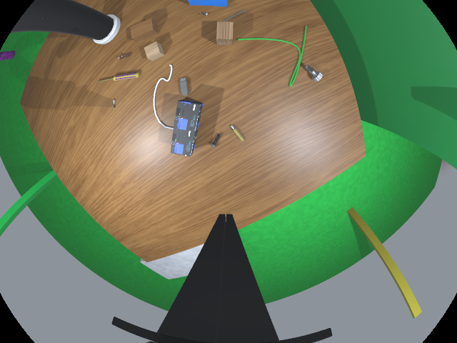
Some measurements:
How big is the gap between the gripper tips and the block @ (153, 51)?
366 millimeters.
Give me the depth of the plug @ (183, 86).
323 millimeters.
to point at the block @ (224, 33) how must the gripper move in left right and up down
Left: 14 millimeters, then up: 236 millimeters.
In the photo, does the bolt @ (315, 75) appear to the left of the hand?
No.
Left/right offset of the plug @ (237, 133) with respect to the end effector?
Right: 15 millimeters.
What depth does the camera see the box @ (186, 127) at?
327 millimeters.
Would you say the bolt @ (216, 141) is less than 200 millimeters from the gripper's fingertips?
No.
